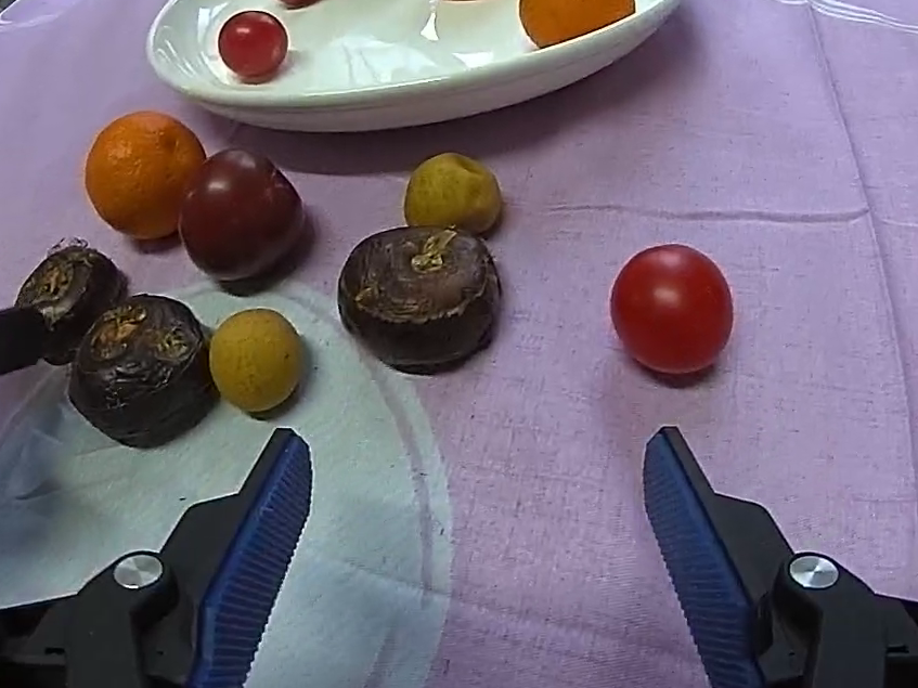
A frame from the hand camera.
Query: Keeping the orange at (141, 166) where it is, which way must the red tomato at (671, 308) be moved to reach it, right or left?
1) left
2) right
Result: 1
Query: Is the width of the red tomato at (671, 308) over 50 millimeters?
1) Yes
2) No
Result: 2
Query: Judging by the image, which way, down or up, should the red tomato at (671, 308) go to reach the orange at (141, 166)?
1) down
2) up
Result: 2
